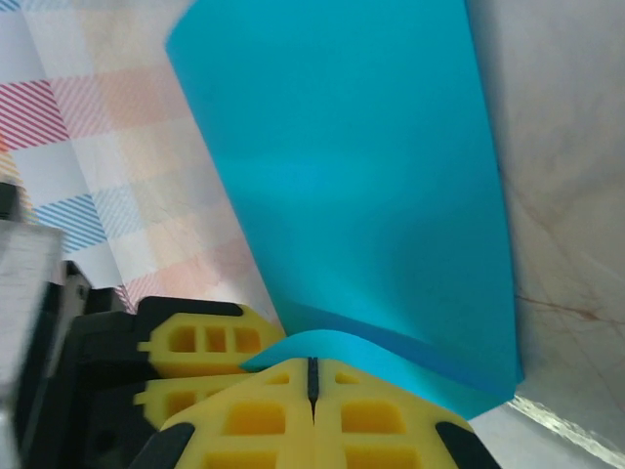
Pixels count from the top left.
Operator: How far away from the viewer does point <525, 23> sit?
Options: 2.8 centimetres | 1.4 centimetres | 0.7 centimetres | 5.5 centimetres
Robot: 5.5 centimetres
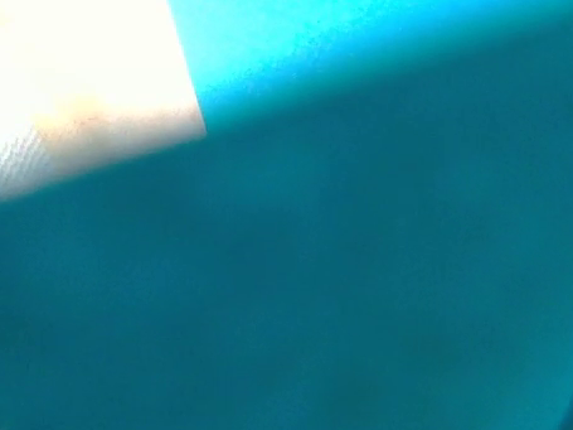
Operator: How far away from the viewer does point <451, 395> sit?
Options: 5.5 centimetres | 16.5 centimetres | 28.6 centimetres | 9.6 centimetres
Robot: 5.5 centimetres
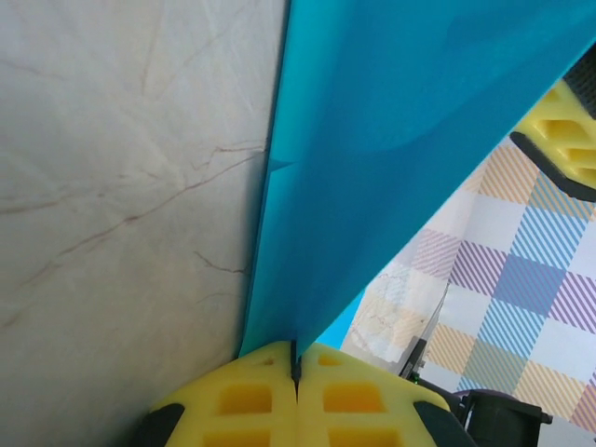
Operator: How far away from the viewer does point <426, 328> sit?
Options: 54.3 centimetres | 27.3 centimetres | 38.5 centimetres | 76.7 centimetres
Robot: 54.3 centimetres
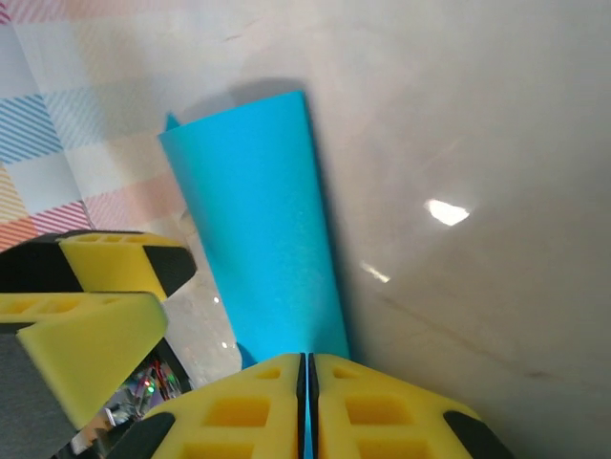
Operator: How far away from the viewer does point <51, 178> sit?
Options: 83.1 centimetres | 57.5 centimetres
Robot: 57.5 centimetres
